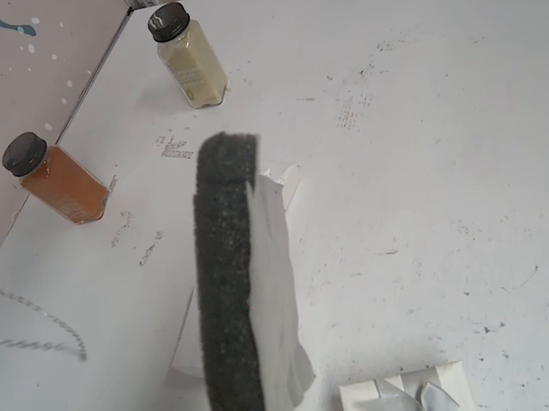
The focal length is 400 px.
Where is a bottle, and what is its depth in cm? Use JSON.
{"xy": [187, 55], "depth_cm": 42.2}
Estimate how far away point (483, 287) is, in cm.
27.6
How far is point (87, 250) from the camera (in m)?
0.443
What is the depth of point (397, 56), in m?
0.409
